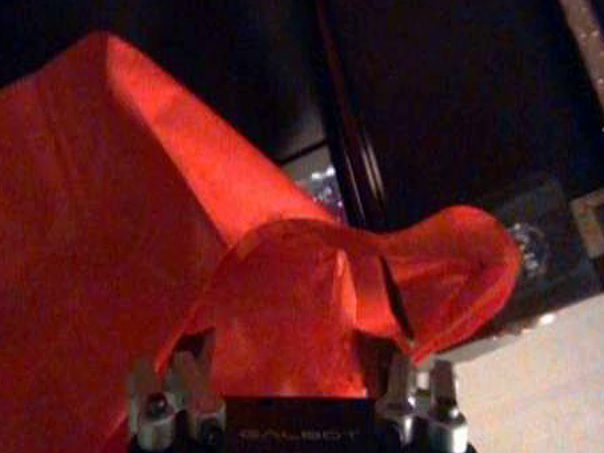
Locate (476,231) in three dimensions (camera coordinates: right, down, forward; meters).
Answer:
(0.100, 0.002, 0.261)

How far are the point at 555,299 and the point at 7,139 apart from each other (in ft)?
1.16

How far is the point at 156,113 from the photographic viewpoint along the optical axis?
22.9 cm

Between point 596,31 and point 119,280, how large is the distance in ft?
1.07

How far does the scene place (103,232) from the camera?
0.807 feet

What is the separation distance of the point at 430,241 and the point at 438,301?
2.7cm

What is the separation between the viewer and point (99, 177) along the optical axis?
0.25 m

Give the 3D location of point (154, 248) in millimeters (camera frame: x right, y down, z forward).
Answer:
(-83, 9, 237)

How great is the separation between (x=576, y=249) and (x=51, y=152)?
1.078 ft

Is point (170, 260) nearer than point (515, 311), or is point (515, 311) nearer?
point (170, 260)

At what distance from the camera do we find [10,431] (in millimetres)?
251

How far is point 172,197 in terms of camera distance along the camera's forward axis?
0.23 metres

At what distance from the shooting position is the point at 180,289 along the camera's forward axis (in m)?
0.23

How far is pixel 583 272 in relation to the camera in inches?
10.90

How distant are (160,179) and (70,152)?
6.8 cm

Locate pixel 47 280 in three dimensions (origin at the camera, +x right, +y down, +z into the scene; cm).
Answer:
(-15.6, 2.5, 25.4)

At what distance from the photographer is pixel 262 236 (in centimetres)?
23.2

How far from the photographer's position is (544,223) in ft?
0.92
